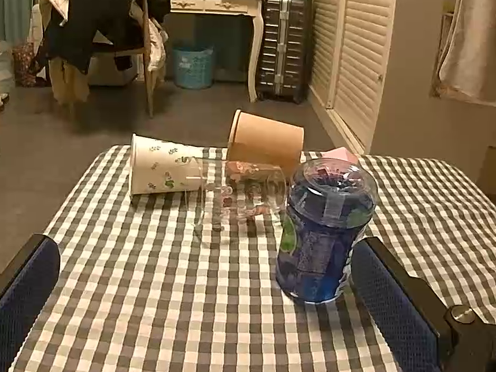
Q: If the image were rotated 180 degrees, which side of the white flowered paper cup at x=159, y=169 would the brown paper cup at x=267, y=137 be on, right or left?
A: left
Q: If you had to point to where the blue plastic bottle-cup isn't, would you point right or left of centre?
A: left
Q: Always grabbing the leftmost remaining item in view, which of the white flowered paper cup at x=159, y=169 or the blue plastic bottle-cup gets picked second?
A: the blue plastic bottle-cup
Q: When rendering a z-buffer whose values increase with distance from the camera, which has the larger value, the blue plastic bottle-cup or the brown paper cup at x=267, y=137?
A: the brown paper cup
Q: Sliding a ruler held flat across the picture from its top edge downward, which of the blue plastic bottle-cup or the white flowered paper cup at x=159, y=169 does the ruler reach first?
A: the white flowered paper cup
